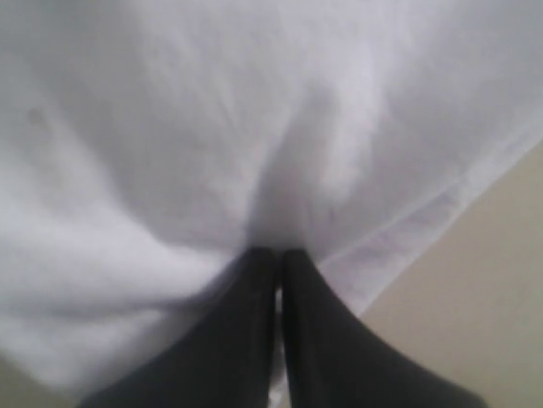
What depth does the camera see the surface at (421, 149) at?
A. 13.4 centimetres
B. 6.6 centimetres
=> A
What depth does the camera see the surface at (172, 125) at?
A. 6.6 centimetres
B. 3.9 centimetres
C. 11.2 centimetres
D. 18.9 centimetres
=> C
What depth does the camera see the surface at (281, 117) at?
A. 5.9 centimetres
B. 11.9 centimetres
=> B
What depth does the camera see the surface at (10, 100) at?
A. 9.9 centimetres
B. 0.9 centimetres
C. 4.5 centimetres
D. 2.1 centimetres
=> A
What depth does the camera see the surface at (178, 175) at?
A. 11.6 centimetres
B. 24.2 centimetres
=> A
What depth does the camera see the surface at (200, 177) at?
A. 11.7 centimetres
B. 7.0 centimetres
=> A
